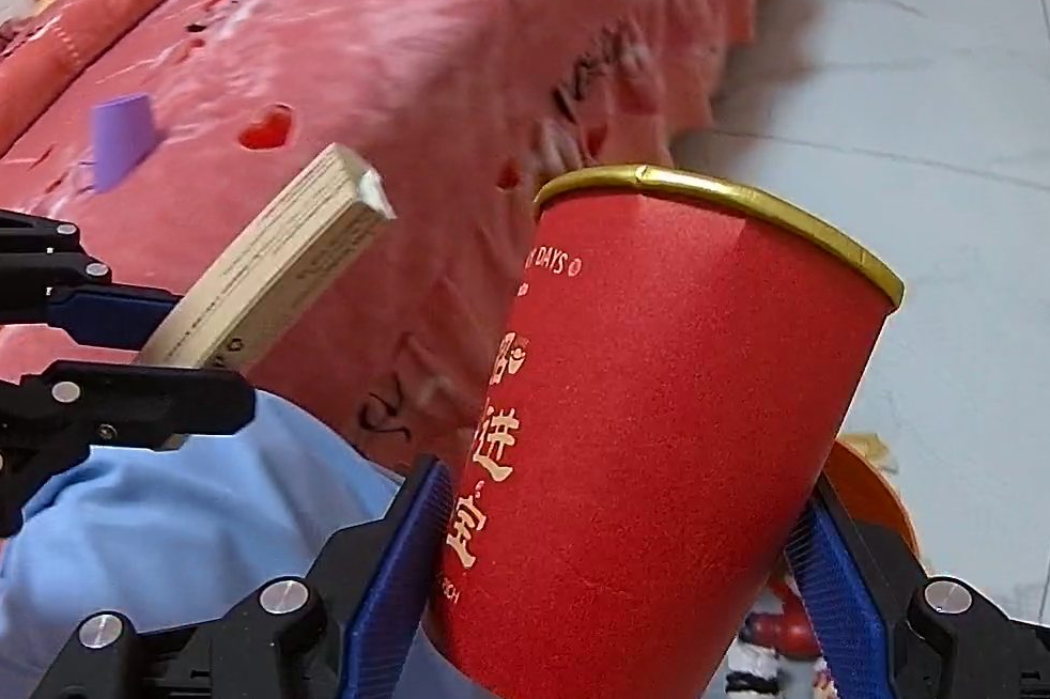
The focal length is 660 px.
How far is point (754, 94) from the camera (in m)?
1.123
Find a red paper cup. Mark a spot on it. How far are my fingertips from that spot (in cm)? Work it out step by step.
Where the fingertips would meet: pixel (611, 485), depth: about 12.9 cm
Red paper cup: pixel (663, 434), depth: about 8.7 cm
Ahead = object depth - fingertip depth = 8.7 - 12.9 = -4.2 cm
Right of the fingertips: about 0.7 cm
Down from the fingertips: about -1.9 cm
Straight-line distance = sqrt(ahead^2 + right^2 + down^2) = sqrt((-4.2)^2 + 0.7^2 + (-1.9)^2) = 4.7 cm
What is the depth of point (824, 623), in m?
0.087
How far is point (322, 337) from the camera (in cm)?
44.6
